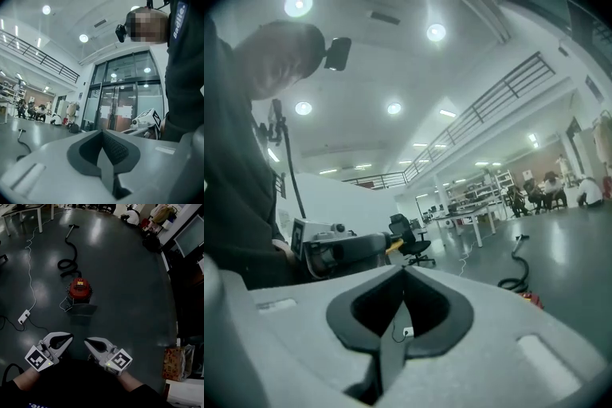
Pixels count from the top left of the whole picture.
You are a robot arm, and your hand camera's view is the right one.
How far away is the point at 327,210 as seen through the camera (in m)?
3.20

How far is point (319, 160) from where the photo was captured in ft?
19.87

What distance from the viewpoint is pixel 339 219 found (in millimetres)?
3343

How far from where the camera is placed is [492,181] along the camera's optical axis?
3.23 meters

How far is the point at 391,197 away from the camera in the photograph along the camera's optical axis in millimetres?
5134

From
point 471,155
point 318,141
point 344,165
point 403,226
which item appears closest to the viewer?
point 403,226

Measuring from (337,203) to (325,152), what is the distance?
4347 mm

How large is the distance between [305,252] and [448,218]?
2.77m

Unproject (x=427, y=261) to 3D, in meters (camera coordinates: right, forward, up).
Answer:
(0.372, 2.228, -1.123)

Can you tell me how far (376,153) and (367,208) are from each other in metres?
4.86

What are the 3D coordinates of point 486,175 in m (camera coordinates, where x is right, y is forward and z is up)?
(2.362, 3.217, 0.849)

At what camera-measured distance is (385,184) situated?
658.5 centimetres

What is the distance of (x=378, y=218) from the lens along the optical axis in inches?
170.06

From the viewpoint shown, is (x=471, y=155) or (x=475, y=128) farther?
(x=471, y=155)

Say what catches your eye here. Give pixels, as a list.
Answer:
- vacuum (531, 299)

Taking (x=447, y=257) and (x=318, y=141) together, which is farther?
(x=318, y=141)

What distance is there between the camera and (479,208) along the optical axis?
7.520 ft

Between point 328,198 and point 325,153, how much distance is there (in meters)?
4.28
